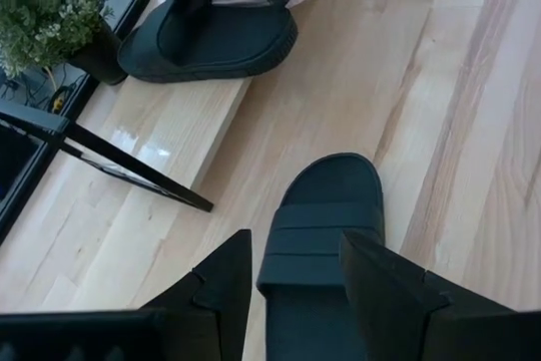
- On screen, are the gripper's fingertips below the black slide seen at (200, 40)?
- yes
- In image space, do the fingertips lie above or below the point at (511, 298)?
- above
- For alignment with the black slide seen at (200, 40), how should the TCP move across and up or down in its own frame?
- 8.4 centimeters to the left, then 8.2 centimeters up
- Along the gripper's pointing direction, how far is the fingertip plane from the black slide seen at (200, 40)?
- 29.8 centimeters
